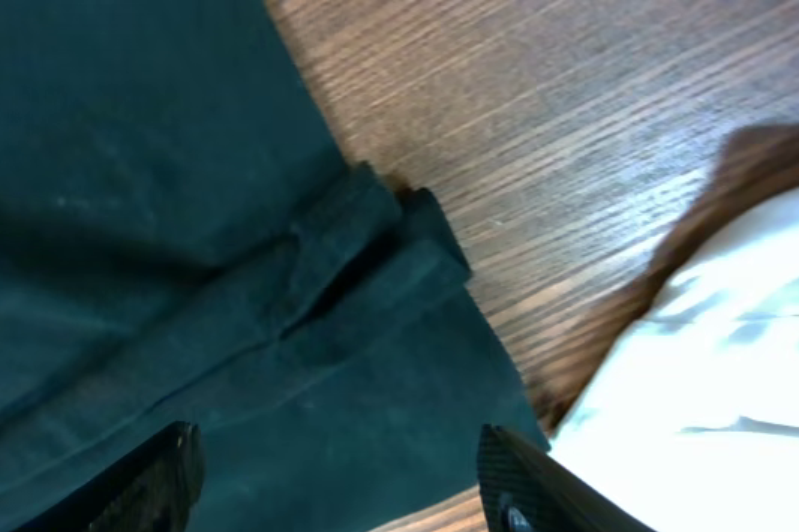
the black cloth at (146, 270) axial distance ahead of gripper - 0.058 metres
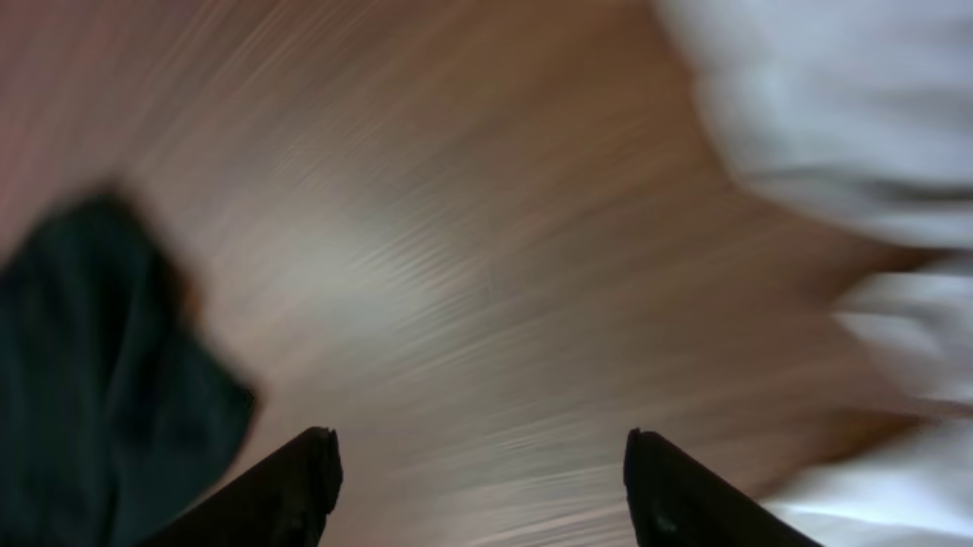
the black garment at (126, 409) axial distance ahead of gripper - 0.198 metres
